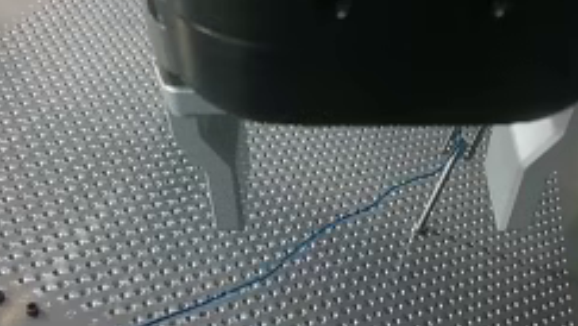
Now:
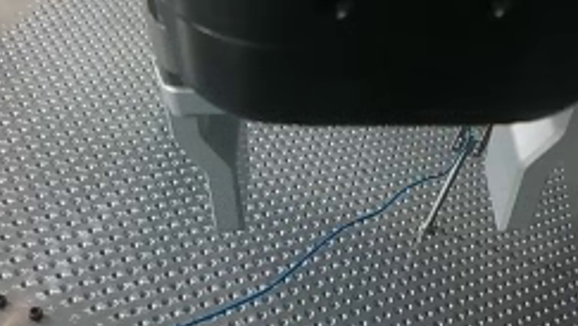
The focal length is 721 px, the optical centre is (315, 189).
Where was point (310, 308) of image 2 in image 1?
[302, 306]
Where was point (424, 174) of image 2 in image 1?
[417, 175]
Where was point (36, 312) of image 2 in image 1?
[34, 308]
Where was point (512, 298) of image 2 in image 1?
[501, 298]
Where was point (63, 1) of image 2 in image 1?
[64, 1]
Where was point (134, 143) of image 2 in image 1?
[132, 143]
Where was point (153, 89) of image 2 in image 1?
[152, 89]
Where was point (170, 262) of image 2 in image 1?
[165, 260]
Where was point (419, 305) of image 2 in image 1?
[409, 305]
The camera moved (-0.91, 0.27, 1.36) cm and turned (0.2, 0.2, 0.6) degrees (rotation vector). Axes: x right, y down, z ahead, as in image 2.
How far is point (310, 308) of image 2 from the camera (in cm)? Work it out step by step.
Same point in image 1: (302, 306)
Lens distortion: small
With the camera's turn undone = (302, 306) rotated by (-0.2, -0.2, -0.6) degrees = (301, 309)
Disparity in x = 301 - 310 = -9 px, too small to triangulate
Depth by eye ≈ 65.3 cm
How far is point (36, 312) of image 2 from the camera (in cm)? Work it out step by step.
Same point in image 1: (34, 308)
Lens distortion: small
With the camera's turn undone = (34, 308) rotated by (-0.2, -0.2, -0.6) degrees = (32, 314)
Disparity in x = 32 - 36 = -4 px, too small to triangulate
Depth by eye ≈ 57.2 cm
